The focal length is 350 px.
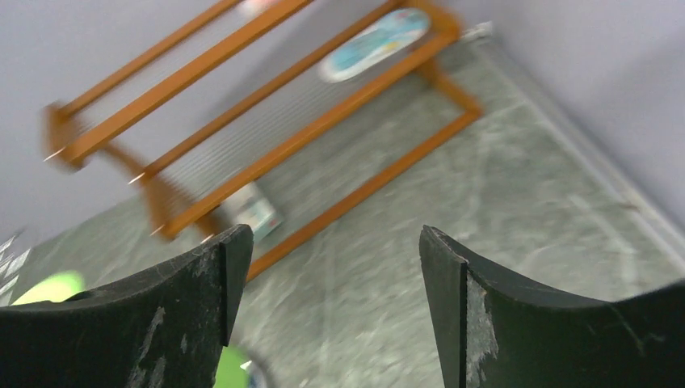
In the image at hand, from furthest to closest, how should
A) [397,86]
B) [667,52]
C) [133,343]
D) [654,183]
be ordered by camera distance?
[397,86], [654,183], [667,52], [133,343]

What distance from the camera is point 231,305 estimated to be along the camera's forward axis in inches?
4.89

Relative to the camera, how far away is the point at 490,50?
0.662 meters

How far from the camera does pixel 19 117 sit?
562 millimetres

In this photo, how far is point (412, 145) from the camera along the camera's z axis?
598mm

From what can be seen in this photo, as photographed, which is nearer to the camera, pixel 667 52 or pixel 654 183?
pixel 667 52

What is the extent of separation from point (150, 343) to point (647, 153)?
58.0 centimetres

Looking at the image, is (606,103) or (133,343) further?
(606,103)

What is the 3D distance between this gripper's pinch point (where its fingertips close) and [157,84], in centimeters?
34.5

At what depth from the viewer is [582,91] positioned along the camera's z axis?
51.7cm

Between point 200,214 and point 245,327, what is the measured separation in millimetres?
194

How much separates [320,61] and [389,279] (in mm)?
341

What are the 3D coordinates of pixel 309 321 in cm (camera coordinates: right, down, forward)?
(-5.7, 18.7, 50.7)

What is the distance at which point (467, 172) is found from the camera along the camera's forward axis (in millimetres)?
544

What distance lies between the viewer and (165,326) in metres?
0.080

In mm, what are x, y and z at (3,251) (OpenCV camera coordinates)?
(-761, 131, 765)

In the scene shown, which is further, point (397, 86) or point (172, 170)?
point (397, 86)

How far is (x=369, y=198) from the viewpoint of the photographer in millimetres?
574

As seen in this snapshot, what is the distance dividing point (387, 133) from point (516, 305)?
57.6 centimetres

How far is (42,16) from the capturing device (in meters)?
0.468

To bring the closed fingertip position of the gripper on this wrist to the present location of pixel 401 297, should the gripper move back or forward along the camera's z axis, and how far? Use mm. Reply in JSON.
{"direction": "forward", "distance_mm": 334}

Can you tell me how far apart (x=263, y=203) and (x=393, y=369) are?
312 mm

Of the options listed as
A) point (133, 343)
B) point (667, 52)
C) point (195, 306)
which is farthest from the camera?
point (667, 52)

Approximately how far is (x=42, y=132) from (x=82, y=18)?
0.235 meters

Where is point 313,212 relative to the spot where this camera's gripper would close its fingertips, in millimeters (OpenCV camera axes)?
(-55, 15, 445)

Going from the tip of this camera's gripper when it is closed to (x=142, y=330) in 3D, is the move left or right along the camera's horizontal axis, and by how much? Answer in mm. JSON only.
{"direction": "left", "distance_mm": 37}

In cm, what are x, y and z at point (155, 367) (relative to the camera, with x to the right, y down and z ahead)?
(-4.2, 3.8, 7.6)
